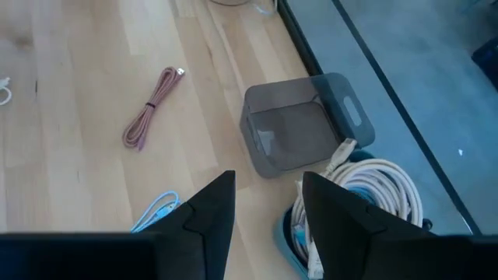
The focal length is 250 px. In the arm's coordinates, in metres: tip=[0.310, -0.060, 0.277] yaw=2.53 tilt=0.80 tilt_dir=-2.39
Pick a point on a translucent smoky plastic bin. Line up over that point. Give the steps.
Translucent smoky plastic bin: at (303, 113)
Spot straight below the gripper: (212, 229)
Offset right in the image ≈ 0.162 m
Offset up in the image ≈ 0.216 m
Image right, in the arm's axes = (cos(yaw), sin(yaw)) = (cos(2.53), sin(2.53)) = (-0.819, 0.574)
Image up, in the arm's axes = (-sin(yaw), cos(yaw)) = (-0.574, -0.819)
Move = offset right × image right + offset up × image up = 0.162 × (-0.819, 0.574) + 0.216 × (-0.574, -0.819) = (-0.257, -0.084) m
Target = tip + move = (0.310, -0.060) + (-0.257, -0.084) = (0.053, -0.144) m
Length of the move = √((-0.257)² + (-0.084)²) = 0.270 m
Already lined up (within 0.02 m)? 0.270 ≥ 0.02, so no
